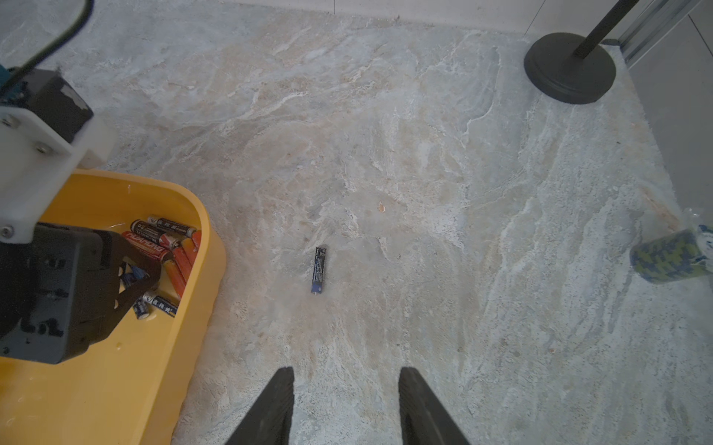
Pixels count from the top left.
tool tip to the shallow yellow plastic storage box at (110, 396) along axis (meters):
0.066
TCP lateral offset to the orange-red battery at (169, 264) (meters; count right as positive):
-0.170
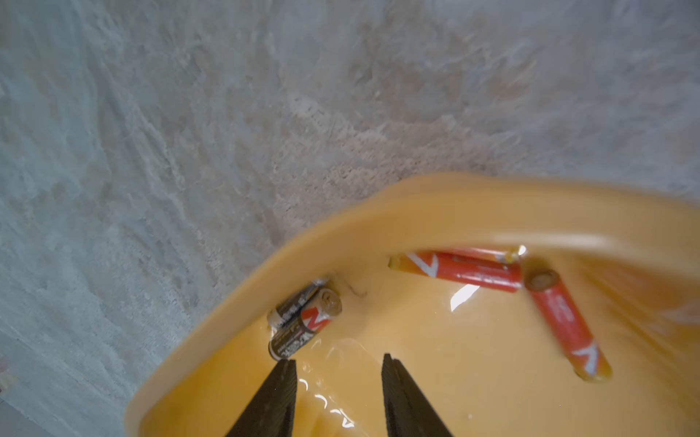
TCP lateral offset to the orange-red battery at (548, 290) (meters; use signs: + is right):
0.069
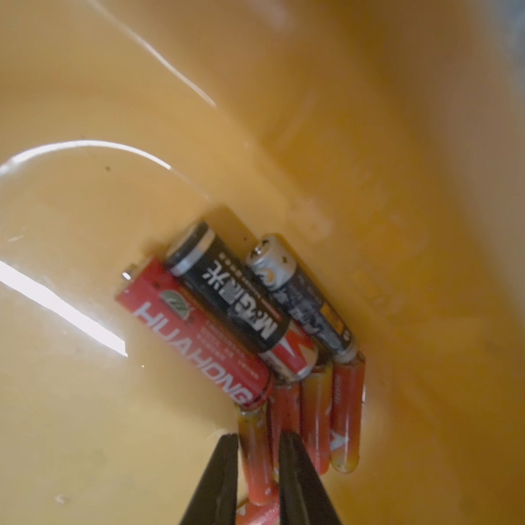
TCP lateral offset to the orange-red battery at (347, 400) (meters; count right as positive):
0.027
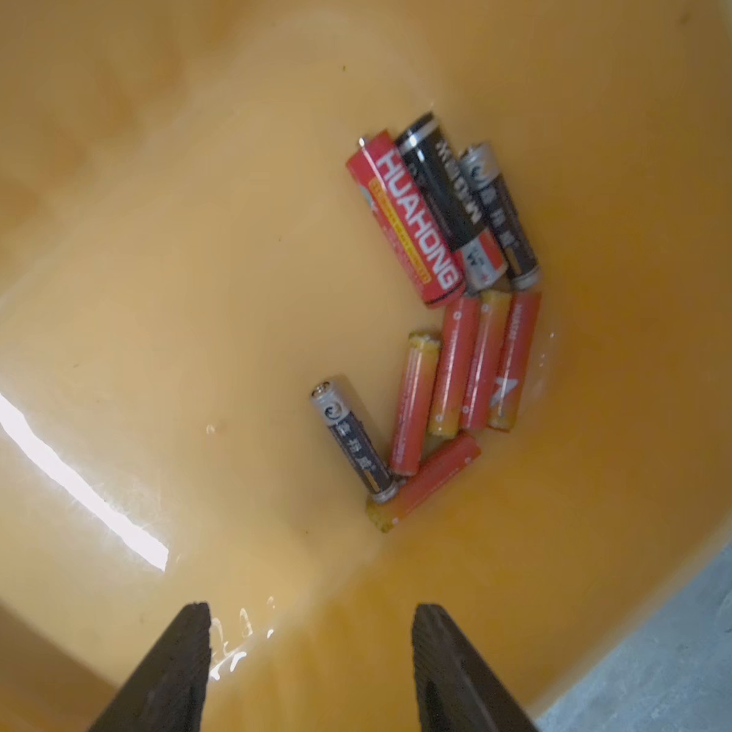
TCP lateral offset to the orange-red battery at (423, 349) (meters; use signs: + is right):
0.035
